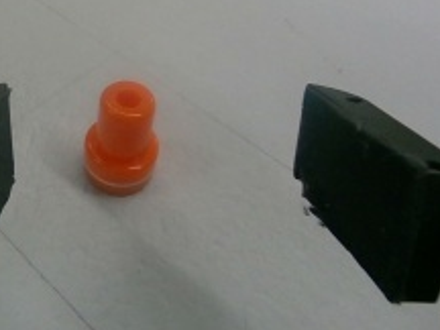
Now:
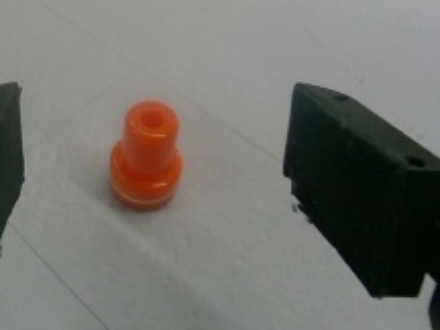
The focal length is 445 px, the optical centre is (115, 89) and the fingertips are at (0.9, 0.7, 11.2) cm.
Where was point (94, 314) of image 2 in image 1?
[65, 299]
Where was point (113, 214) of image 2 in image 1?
[87, 198]
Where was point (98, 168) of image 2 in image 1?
[73, 151]
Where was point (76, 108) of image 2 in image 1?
[52, 92]
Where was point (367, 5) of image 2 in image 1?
out of view
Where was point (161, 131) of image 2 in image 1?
[138, 111]
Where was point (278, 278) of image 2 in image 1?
[253, 262]
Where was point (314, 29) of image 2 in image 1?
[296, 20]
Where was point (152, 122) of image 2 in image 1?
[129, 102]
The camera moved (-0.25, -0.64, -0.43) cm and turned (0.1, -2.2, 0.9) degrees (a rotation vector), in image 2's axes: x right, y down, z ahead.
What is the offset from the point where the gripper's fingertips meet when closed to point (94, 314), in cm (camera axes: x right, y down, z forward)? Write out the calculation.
Same point in image 1: (65, 299)
Lens distortion: small
Corrected for the turn = (65, 299) rotated by (-0.1, 2.2, -0.9) degrees = (85, 300)
Disparity in y = 300 - 314 = -14 px
Pixels from centre = 300 - 89 = 211 px
Depth = (focal length * move down - pixels from centre * move ahead) / disparity = (445 * (-0.64) - 211 * (-0.43)) / (-14) = (-284.8 - (-90.73)) / (-14) = -194.07 / (-14) = 13.9 cm
Right of the camera = (x - centre x) * depth / focal length = (94 - 115) * 13.9 / 445 = -0.7 cm
Down from the camera = (y - centre y) * depth / focal length = (314 - 89) * 13.9 / 445 = 7.0 cm
Offset = (right, down, depth) - fingertips = (-0.7, 7.0, 13.9) - (0.9, 0.7, 11.2) = (-1.6, 6.3, 2.7) cm
Is that point where the fingertips would close? no
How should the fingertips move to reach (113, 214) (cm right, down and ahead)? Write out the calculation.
Same point in image 1: (87, 198)
Lens distortion: small
Corrected for the turn = (87, 198) rotated by (-0.1, 2.2, -0.9) degrees = (106, 199)
Disparity in y = 199 - 214 = -15 px
Pixels from centre = 199 - 89 = 110 px
Depth = (focal length * move down - pixels from centre * move ahead) / disparity = (445 * (-0.64) - 110 * (-0.43)) / (-15) = (-284.8 - (-47.3)) / (-15) = -237.5 / (-15) = 15.8 cm
Right of the camera = (x - centre x) * depth / focal length = (113 - 115) * 15.8 / 445 = -0.1 cm
Down from the camera = (y - centre y) * depth / focal length = (214 - 89) * 15.8 / 445 = 4.4 cm
Offset = (right, down, depth) - fingertips = (-0.1, 4.4, 15.8) - (0.9, 0.7, 11.2) = (-1.0, 3.7, 4.6) cm
Is that point where the fingertips would close? no
